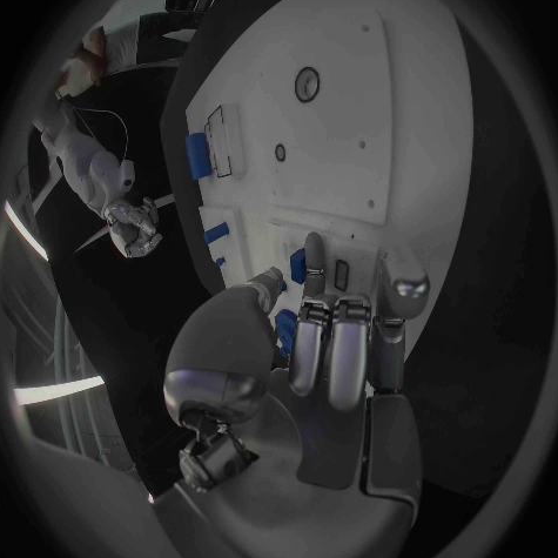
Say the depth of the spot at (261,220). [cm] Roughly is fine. About 19 cm from the camera.
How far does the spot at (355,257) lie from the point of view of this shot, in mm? It's about 111 mm away.
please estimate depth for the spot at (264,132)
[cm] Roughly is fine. Approximately 12 cm.
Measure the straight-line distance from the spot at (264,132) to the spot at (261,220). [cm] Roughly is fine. Roughly 8 cm.
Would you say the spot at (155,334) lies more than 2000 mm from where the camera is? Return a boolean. False
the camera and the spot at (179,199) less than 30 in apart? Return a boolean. True
